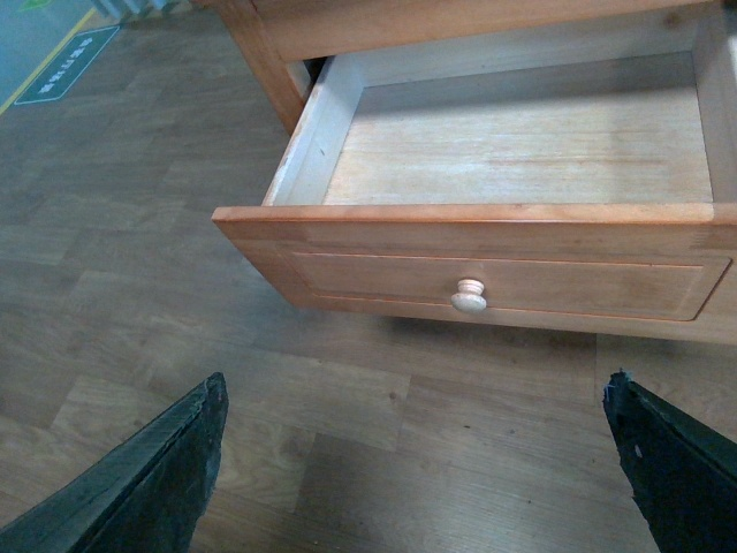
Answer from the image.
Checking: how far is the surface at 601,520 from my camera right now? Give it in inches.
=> 19.8
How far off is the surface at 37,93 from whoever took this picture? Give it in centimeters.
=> 159.6
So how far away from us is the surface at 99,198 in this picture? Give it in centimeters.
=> 113.0
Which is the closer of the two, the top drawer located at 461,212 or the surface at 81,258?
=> top drawer located at 461,212
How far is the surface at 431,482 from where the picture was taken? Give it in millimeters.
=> 575
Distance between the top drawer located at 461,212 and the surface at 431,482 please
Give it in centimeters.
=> 42.6
